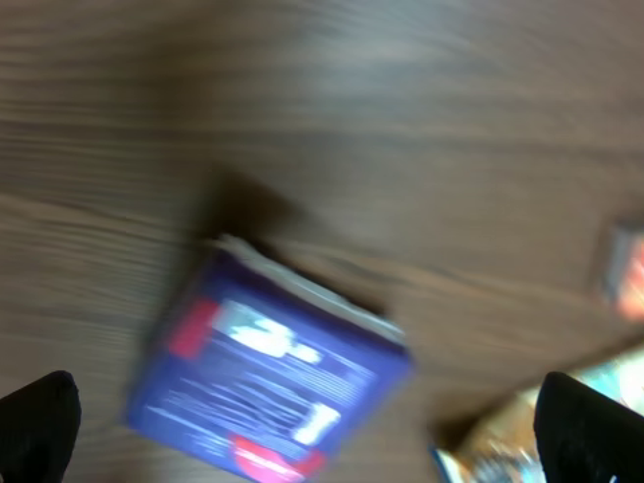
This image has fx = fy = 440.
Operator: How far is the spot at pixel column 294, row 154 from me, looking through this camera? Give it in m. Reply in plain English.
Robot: The spot at pixel column 294, row 154 appears at a camera distance of 0.242 metres.
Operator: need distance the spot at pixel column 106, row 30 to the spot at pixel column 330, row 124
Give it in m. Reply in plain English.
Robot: A string stretched from the spot at pixel column 106, row 30 to the spot at pixel column 330, row 124 would measure 0.122 metres.
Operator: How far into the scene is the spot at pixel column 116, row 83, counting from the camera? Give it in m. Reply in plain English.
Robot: The spot at pixel column 116, row 83 appears at a camera distance of 0.219 metres.
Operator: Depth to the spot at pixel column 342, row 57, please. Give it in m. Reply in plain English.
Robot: Seen from the camera, the spot at pixel column 342, row 57 lies at a depth of 0.224 metres.
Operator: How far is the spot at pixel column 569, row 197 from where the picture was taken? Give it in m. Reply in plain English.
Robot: Looking through the camera, the spot at pixel column 569, row 197 is about 0.268 metres away.
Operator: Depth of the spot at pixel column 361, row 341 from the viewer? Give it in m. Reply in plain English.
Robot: The z-distance from the camera to the spot at pixel column 361, row 341 is 0.230 metres.
